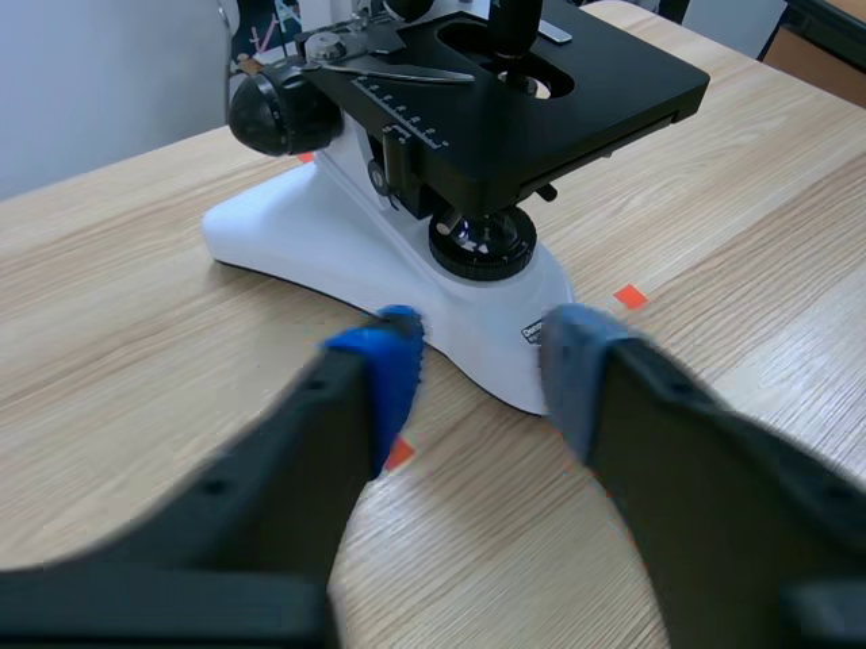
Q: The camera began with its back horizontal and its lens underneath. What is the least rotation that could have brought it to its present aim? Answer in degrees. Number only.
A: 38
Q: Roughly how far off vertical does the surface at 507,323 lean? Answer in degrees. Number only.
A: 66
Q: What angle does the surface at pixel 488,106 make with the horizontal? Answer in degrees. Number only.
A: 1
